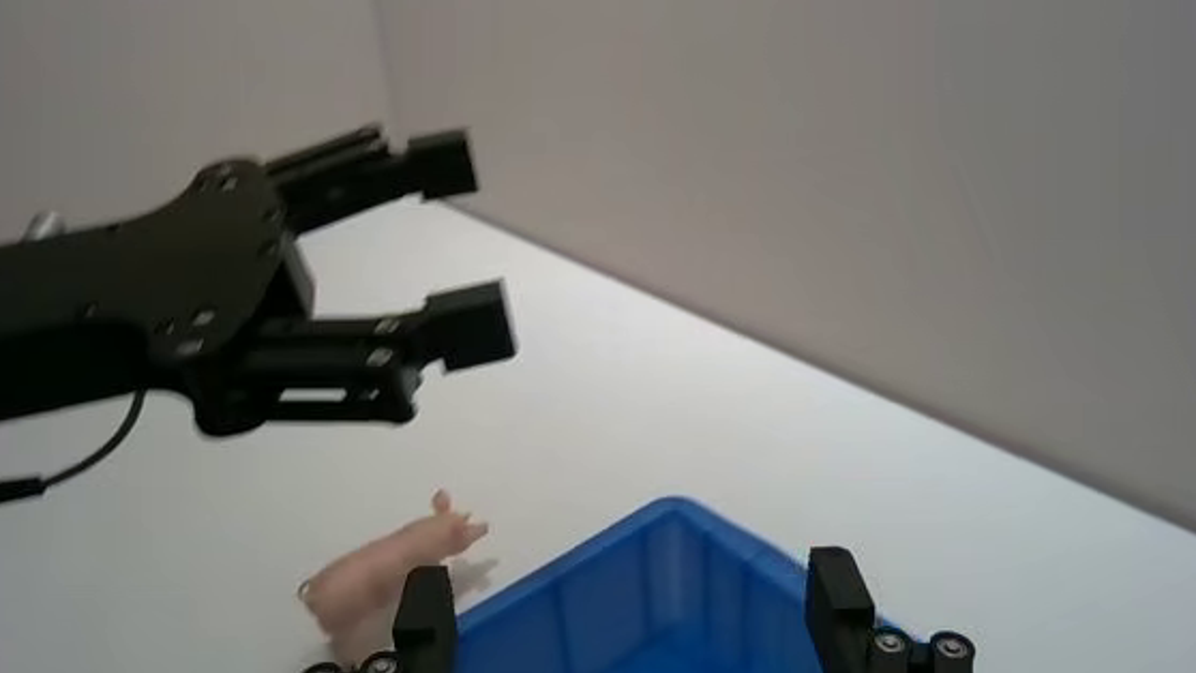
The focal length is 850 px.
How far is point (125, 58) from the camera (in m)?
0.78
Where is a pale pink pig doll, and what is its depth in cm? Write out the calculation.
Position in the image: (354, 594)
Endpoints: (322, 628), (479, 523)
Size in the image = √((479 − 322)² + (628 − 523)²) = 189 px
Real size ≈ 8.8 cm
Depth = focal length × real size ÷ size in the image = 850 × 8.8 ÷ 189 = 39.6 cm
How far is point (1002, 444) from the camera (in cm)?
50.7
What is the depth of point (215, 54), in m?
0.82
